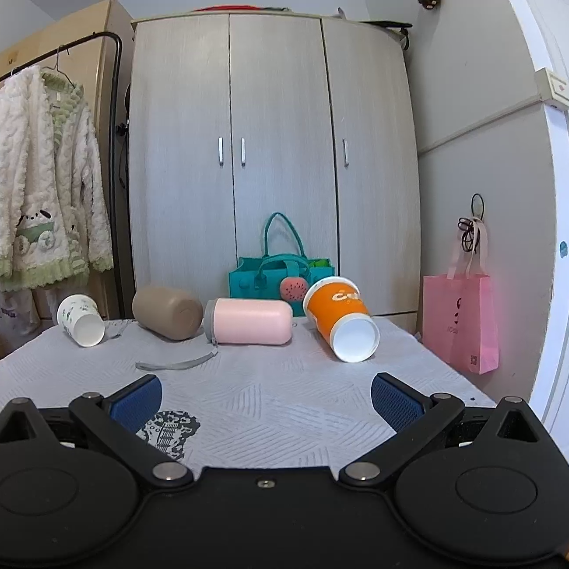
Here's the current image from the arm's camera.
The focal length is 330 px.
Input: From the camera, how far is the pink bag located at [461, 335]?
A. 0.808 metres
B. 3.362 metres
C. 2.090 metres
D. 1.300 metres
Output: A
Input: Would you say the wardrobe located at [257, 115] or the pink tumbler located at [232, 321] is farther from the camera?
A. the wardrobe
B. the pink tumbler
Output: A
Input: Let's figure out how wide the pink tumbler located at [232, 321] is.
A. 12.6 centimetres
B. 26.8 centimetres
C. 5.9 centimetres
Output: C
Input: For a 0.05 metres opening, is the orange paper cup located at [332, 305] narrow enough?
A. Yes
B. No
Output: B
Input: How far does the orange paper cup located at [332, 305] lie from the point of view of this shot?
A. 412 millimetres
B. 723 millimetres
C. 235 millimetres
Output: A
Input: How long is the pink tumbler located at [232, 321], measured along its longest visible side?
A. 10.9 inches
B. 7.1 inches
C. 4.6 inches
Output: C
